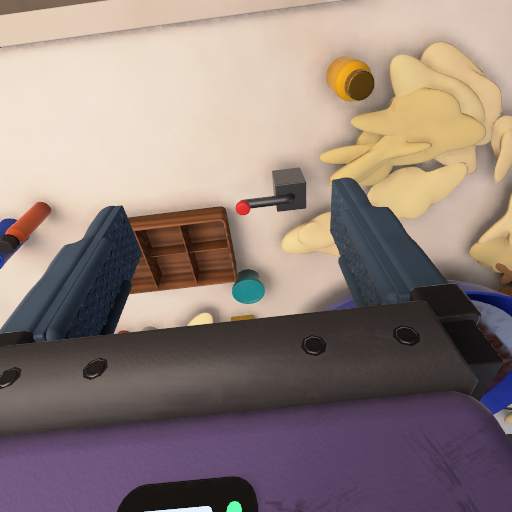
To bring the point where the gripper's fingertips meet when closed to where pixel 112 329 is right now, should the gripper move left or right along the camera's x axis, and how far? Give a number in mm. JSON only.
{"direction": "left", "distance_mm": 41}

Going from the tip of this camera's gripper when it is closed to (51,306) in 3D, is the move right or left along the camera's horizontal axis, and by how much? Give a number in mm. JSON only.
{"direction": "left", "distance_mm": 49}

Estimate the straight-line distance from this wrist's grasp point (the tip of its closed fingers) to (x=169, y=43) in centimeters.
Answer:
44.7

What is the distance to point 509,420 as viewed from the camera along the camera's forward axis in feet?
3.89

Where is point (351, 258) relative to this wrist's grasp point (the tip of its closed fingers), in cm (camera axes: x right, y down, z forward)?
(4.9, 1.9, -3.0)

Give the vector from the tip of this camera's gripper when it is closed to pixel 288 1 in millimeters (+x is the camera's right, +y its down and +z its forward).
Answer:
(57, -333, 287)

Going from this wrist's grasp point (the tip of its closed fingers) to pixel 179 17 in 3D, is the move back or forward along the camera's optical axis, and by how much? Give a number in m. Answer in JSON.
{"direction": "forward", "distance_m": 0.291}

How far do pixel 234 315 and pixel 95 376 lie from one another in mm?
779

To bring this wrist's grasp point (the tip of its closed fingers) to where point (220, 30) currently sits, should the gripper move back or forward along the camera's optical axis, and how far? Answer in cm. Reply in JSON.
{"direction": "forward", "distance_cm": 30.9}

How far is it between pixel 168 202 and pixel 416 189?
479 millimetres

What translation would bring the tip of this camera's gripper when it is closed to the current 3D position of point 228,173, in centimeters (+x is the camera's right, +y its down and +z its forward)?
(-3.9, -13.6, 44.1)

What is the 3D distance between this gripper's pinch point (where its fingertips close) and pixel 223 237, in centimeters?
52.6

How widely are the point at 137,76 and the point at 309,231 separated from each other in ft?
1.28

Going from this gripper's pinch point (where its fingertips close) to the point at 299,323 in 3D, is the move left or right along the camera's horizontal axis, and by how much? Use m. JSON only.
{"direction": "right", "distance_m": 0.021}

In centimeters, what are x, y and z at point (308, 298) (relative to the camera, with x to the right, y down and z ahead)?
(13.3, 10.8, 80.4)

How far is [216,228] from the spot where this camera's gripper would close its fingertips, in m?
0.51

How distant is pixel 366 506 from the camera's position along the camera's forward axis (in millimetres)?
40

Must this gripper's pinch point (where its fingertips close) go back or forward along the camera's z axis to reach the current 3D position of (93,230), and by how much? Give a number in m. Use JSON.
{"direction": "back", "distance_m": 0.024}

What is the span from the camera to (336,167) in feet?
1.96

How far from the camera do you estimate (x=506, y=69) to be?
0.51 m
